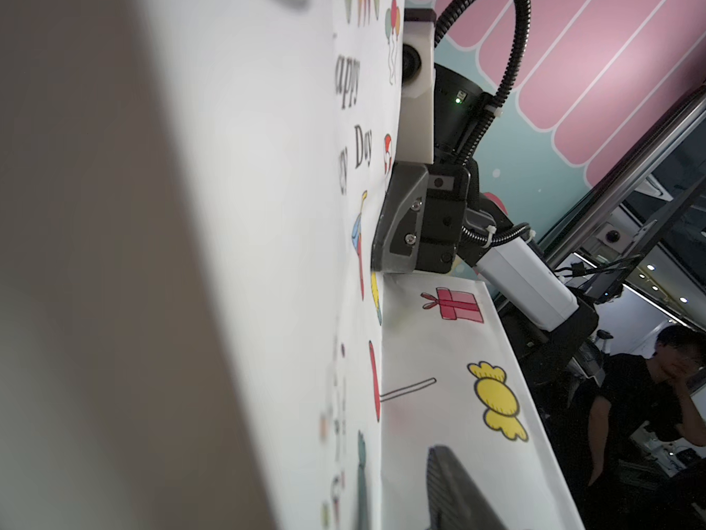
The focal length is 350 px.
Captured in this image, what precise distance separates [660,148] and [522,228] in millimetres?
507

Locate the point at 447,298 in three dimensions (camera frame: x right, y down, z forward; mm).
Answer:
(54, 18, 205)

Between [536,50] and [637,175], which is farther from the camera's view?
[637,175]

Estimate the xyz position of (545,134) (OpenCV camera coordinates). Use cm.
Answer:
(35.2, -22.4, 66.7)

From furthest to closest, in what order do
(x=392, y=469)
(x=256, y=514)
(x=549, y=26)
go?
1. (x=549, y=26)
2. (x=392, y=469)
3. (x=256, y=514)

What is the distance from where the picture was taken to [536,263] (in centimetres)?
39.5

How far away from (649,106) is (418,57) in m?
0.701

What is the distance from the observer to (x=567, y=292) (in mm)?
430

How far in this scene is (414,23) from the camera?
0.196 m

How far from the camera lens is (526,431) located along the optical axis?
0.140 meters

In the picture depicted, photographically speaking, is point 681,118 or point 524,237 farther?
point 681,118

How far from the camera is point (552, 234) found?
0.745 m

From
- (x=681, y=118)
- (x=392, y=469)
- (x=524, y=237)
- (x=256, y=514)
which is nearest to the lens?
(x=256, y=514)

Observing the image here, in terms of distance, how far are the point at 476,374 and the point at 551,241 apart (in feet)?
2.254

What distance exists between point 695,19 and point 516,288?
0.600 m

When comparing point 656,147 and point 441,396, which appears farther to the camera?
point 656,147

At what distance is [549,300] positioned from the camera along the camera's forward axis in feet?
1.373

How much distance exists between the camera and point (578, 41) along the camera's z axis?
0.610 m

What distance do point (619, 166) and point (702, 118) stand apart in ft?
0.443

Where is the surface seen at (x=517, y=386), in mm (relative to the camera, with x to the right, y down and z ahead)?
(72, 50, 157)

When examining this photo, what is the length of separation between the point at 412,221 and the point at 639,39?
700 mm

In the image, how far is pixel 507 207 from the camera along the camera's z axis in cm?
71.5

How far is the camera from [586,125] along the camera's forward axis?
667mm
